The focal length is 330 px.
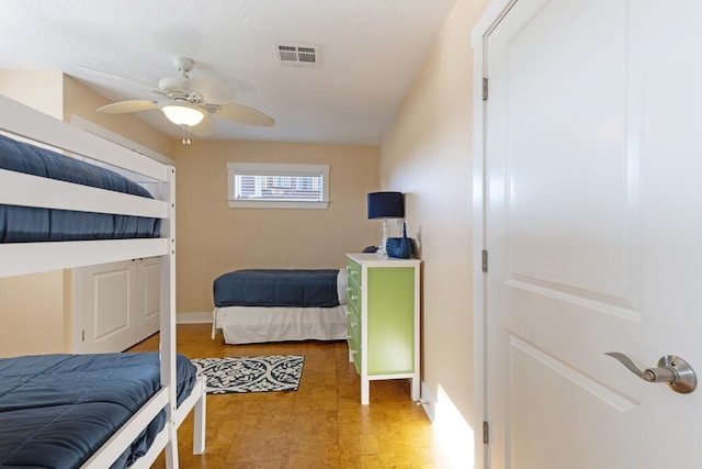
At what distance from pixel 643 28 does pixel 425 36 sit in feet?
5.13

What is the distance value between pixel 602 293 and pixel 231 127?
12.9 feet

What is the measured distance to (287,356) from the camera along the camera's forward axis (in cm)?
310

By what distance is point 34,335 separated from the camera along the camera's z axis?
245 centimetres

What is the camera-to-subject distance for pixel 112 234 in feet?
3.35

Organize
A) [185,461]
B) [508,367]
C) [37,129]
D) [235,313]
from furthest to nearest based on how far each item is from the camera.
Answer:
[235,313] → [185,461] → [508,367] → [37,129]

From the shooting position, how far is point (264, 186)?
452 cm

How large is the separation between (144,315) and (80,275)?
1173mm

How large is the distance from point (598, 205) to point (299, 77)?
2332 millimetres

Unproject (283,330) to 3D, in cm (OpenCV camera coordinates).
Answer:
(-72, 102, 349)

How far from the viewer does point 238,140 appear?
4371 mm

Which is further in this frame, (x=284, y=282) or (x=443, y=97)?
(x=284, y=282)

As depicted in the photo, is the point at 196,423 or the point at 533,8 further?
the point at 196,423

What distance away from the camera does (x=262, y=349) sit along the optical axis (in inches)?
130

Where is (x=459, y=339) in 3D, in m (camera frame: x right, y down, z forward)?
(0.55, 0.54, 1.67)

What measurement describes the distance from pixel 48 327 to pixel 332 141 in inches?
134

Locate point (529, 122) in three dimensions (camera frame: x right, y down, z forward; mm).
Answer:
(573, -360, 1048)

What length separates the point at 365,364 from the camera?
7.39 feet

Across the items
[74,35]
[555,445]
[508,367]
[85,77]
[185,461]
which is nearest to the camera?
[555,445]

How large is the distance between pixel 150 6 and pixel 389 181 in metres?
2.56

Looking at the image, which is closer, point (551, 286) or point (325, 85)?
point (551, 286)

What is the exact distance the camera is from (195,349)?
130 inches

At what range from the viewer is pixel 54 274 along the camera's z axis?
248 centimetres
